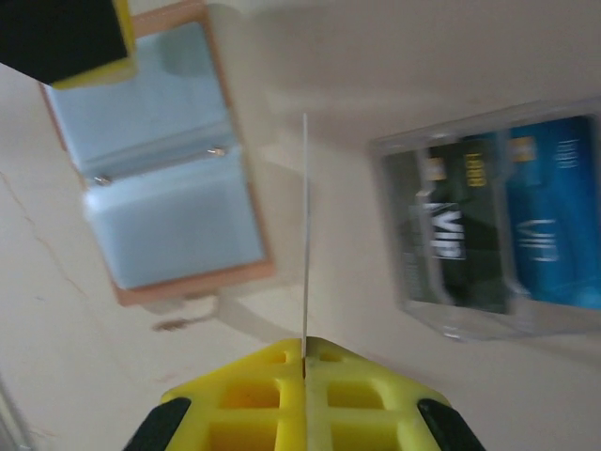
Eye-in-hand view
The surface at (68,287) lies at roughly 24.0 cm from the camera.
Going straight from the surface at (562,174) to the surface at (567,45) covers 8.2 cm.
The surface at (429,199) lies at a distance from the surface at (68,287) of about 23.0 cm.
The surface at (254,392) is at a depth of 7.1 cm.
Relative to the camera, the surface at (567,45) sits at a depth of 18.9 cm.
